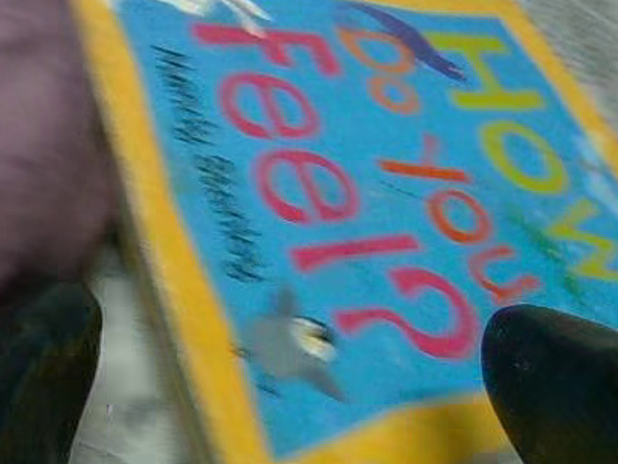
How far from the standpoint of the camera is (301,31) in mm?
190

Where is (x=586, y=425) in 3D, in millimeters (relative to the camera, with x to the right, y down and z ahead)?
(33, 23, 76)

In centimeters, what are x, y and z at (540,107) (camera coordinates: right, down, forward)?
(7.6, -4.1, 21.6)

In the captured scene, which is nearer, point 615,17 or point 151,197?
point 151,197

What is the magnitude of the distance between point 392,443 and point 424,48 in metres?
0.137

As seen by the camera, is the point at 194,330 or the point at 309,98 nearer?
the point at 194,330

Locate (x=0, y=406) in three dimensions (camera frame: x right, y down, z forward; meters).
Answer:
(-0.033, 0.019, 0.062)

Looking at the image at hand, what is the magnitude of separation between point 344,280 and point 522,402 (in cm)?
5.7

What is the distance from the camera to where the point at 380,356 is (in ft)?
0.441

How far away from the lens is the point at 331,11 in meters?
0.203

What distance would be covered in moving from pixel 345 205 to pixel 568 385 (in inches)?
3.33

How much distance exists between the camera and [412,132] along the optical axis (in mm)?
184

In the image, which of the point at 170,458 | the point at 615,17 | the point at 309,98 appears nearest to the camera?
the point at 170,458

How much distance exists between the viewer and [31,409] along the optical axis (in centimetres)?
6.8

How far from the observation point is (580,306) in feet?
0.544

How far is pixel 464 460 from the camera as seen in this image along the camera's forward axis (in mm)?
126

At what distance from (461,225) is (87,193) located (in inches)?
3.76

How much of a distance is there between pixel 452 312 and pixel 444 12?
0.127 meters

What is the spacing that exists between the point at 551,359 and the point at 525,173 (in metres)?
0.116

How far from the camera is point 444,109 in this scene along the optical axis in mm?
196

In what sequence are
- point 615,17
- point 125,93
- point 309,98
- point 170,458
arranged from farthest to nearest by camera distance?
point 615,17 → point 309,98 → point 125,93 → point 170,458

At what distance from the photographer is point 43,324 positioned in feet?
0.257

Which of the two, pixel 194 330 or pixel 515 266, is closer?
pixel 194 330
